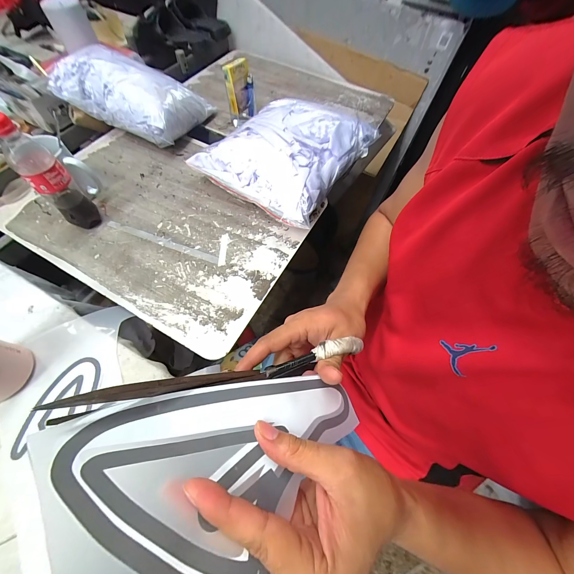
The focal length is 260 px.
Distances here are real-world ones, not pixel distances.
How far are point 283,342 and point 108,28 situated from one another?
118.1cm

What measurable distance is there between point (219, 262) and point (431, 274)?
0.339 m

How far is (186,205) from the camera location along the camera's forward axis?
0.525m

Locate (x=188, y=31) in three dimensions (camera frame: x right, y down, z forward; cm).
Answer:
(-29.8, -76.9, 77.6)

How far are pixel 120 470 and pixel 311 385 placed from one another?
0.460 feet

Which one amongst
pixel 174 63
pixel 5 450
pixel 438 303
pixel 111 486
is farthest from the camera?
pixel 174 63

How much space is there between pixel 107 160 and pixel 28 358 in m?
0.436

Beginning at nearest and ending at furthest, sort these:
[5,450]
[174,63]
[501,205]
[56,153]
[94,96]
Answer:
[501,205], [5,450], [56,153], [94,96], [174,63]

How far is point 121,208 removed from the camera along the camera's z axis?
0.515 m

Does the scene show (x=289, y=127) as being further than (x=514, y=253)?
Yes

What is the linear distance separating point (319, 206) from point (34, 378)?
543 millimetres

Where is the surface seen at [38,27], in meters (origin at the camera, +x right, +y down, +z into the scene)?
(-0.748, -0.780, 0.774)

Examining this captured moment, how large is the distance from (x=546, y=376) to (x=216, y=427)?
0.788ft

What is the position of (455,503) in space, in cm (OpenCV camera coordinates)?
(14.8, 19.0, 22.6)

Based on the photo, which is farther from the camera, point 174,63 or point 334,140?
point 174,63

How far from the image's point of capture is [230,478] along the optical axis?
0.158 m

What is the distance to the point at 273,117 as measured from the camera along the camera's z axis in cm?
53.3

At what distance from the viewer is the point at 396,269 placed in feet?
1.050

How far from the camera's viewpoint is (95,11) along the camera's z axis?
2.665ft

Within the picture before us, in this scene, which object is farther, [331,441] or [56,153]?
[56,153]

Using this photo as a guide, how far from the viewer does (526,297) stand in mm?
200

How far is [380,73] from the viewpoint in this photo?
0.913 m

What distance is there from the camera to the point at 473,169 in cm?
21.9
